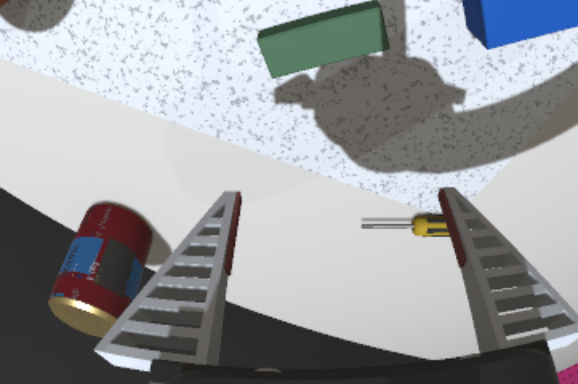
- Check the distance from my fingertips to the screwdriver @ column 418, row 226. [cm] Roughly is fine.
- ~22 cm
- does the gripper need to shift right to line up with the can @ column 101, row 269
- no
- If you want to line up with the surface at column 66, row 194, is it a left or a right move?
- left
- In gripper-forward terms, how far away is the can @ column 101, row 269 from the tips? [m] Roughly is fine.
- ~0.06 m
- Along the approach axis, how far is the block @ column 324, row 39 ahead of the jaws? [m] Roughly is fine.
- ~0.11 m
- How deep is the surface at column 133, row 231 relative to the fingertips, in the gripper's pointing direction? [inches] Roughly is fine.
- ~4 in
